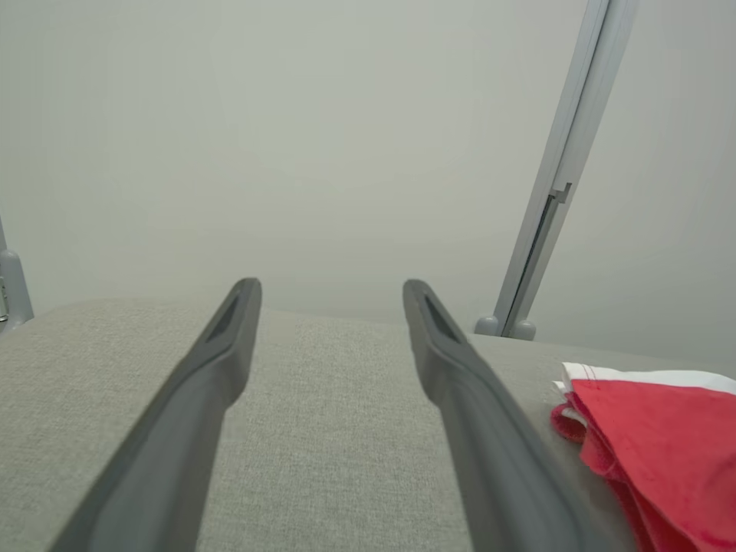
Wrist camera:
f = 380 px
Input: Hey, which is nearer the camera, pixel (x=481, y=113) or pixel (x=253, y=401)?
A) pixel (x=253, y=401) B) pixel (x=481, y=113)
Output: A
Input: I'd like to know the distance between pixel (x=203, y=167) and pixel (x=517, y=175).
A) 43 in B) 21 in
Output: B
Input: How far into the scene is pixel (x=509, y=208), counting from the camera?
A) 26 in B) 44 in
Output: A
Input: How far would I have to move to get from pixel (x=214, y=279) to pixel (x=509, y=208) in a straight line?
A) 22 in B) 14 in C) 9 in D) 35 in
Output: A
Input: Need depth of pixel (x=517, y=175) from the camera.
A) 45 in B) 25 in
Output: B
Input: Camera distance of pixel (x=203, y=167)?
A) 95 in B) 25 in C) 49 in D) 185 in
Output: B
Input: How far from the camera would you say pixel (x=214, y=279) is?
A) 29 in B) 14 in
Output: A
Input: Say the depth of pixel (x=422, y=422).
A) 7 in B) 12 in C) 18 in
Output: B
